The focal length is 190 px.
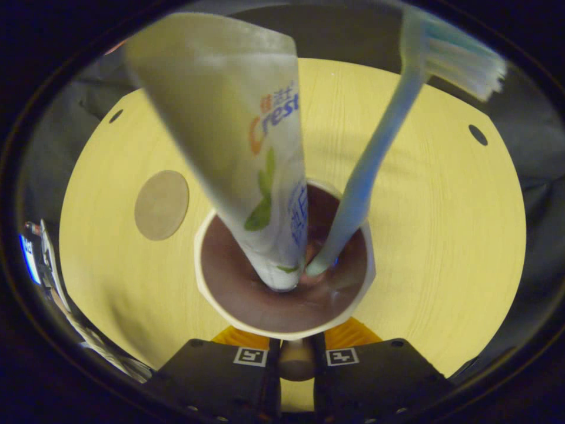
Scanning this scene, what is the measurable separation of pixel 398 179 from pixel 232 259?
19.1cm

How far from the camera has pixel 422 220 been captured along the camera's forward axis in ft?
0.551

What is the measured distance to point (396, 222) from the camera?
0.563 feet

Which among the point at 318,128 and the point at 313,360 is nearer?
the point at 313,360

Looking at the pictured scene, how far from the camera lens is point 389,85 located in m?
0.217

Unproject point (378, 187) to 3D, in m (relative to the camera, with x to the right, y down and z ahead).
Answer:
(0.102, -0.030, 0.182)

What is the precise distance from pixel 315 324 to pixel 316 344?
0.048 feet

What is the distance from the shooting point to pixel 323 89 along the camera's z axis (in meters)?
0.222

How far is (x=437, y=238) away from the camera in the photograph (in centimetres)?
16.1

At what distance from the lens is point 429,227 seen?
16.5 cm

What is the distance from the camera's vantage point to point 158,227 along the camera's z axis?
0.641 ft

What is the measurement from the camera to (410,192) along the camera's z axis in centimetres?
17.6

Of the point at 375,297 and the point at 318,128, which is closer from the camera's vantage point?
the point at 375,297

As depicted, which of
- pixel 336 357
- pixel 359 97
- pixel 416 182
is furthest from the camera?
pixel 359 97

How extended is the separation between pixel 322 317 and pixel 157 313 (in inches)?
9.03

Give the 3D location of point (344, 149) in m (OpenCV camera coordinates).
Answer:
(0.068, -0.081, 0.196)

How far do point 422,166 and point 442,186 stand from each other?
4.0 centimetres

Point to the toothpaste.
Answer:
(251, 171)
